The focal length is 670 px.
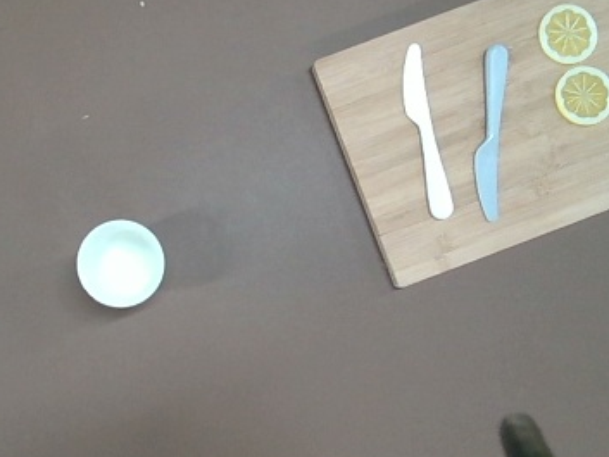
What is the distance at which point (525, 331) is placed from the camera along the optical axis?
0.69 metres

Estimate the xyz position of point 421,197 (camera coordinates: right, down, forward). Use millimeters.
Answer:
(112, -30, 672)

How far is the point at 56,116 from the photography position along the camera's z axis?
0.65 metres

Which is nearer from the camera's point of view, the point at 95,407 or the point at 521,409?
the point at 95,407

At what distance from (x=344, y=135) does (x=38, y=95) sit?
0.31m

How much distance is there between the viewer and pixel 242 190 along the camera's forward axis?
0.67 m

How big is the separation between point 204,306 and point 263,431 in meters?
0.14

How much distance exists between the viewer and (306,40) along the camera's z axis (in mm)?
683

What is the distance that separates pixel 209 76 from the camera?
669 mm

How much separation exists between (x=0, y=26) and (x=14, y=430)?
40.5 cm

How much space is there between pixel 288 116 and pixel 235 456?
0.34 meters

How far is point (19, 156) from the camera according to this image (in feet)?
2.10

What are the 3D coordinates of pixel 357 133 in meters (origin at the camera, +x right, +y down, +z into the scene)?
(0.050, -0.092, 0.669)

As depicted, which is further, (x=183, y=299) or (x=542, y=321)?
(x=542, y=321)

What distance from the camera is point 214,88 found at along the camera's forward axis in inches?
26.32

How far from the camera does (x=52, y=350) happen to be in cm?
63.1

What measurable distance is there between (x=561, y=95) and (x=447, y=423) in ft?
1.12

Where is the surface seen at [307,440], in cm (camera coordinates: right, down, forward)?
(0.3, 21.0, 65.7)

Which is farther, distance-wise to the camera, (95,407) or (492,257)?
(492,257)

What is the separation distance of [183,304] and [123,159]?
0.16m

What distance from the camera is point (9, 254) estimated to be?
0.63m
